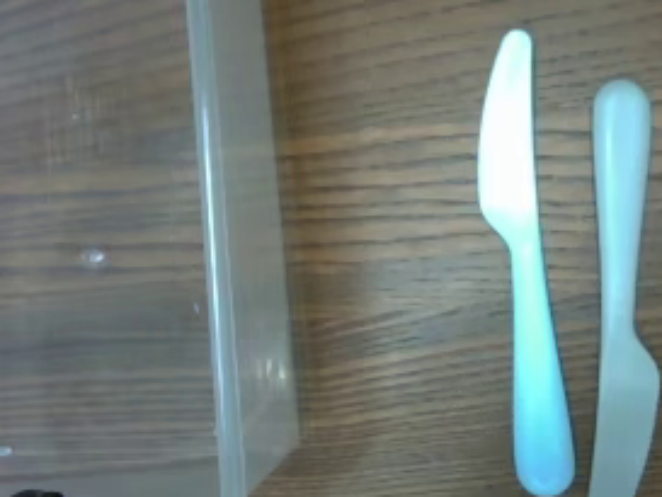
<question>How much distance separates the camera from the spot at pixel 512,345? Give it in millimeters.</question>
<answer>295 mm</answer>
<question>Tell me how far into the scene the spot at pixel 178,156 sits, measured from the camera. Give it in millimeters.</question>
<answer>335 mm</answer>
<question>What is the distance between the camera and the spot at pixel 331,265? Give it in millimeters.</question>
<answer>315 mm</answer>
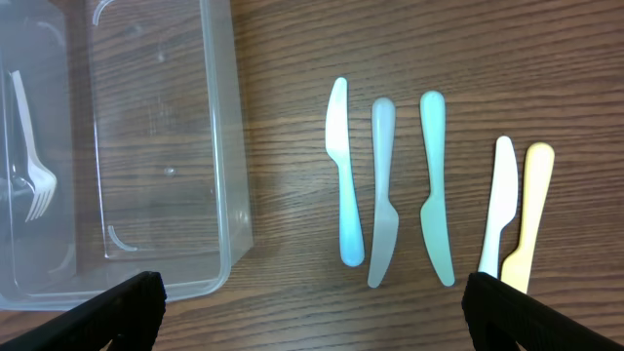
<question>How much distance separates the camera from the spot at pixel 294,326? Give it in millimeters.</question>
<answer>300 mm</answer>
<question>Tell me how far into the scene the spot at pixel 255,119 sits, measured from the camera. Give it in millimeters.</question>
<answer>314 mm</answer>
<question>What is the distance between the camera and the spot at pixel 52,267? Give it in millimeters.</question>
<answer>333 mm</answer>
